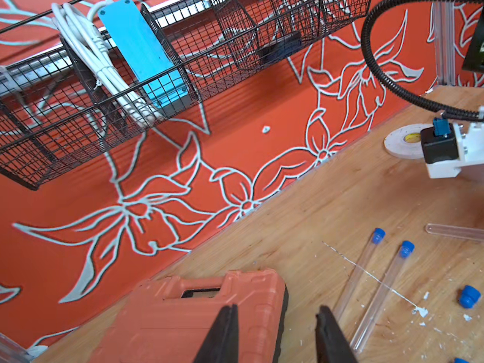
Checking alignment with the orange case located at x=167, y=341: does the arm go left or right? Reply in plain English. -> For the orange case located at x=167, y=341, it's left.
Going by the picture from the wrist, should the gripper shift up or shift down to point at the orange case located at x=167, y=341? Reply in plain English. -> Direction: down.
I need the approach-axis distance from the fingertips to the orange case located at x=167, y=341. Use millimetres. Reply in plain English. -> Roughly 139 millimeters ahead of the tips.
